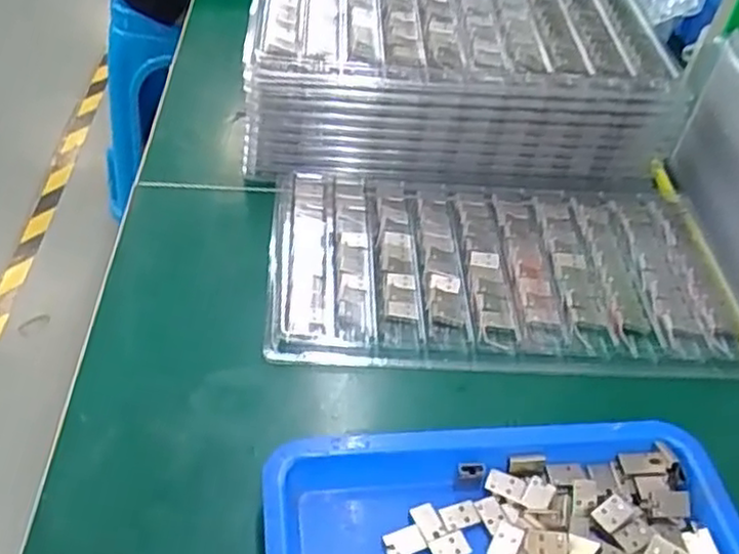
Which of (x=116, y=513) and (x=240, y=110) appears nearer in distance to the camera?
(x=116, y=513)

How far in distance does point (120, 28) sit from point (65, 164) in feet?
1.660

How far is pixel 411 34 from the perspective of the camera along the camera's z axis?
519 millimetres

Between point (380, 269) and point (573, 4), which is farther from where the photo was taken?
point (573, 4)

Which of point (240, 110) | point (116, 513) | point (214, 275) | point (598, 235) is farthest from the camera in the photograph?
point (240, 110)

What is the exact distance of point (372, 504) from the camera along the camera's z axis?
360 mm

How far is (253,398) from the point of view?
39.6 cm

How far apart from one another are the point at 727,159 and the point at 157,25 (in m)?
1.034

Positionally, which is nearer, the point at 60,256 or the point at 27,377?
the point at 27,377

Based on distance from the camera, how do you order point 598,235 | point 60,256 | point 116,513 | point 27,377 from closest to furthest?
point 116,513, point 598,235, point 27,377, point 60,256

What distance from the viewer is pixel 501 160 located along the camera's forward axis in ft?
1.756

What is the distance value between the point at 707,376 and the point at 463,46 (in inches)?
10.45

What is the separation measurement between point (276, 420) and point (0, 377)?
1.202 metres

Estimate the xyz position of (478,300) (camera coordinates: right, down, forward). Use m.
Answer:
(0.066, 0.015, 0.453)

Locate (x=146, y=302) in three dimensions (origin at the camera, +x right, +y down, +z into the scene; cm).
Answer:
(-13.5, 1.6, 44.0)

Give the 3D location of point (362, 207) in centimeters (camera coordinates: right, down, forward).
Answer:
(-0.5, -4.8, 50.9)

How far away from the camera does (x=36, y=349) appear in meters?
1.400

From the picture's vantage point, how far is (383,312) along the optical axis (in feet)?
1.445

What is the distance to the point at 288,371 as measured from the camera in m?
0.412

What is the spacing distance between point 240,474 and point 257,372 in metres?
0.065

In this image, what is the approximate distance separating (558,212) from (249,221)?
0.700 feet

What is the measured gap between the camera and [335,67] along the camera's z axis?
485 millimetres

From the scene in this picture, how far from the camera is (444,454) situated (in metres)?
0.356
